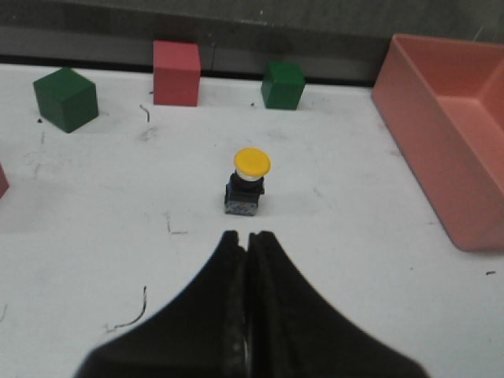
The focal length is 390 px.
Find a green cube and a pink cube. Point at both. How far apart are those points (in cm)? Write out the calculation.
Green cube: pixel (65, 94), depth ≈ 43.9 cm
Pink cube: pixel (177, 64), depth ≈ 49.6 cm
Gap across the image ≈ 12.5 cm
Depth gap = 49.6 - 43.9 = 5.7 cm
Total distance = √(gap across the image² + depth gap²) = √(12.5² + 5.7²) = 13.7 cm
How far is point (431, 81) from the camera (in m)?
0.651
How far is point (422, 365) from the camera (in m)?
0.336
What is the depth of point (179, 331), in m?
0.065
